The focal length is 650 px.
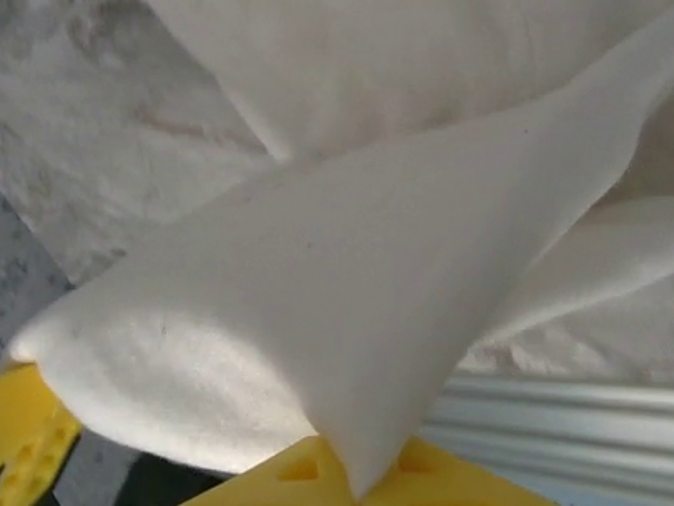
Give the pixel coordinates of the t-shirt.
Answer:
(365,240)

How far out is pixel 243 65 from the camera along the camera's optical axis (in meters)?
0.332

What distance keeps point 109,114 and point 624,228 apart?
343 millimetres

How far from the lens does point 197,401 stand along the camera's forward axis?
144 mm

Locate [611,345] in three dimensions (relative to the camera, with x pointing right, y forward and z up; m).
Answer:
(0.130, 0.305, -0.044)

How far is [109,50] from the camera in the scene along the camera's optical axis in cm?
39.6

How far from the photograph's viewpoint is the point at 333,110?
1.026 feet

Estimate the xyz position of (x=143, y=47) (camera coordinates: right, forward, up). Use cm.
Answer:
(-11.2, 37.5, 12.0)

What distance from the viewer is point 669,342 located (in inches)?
11.19

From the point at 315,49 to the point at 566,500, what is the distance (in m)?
0.310

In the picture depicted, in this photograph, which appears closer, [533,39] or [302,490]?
[302,490]

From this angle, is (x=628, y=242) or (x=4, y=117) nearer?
(x=628, y=242)

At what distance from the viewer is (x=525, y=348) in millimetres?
343

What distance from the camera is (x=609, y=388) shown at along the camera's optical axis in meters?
0.323

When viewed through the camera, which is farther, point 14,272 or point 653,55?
point 14,272

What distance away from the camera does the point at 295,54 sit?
0.308 m

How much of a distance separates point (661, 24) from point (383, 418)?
0.557ft
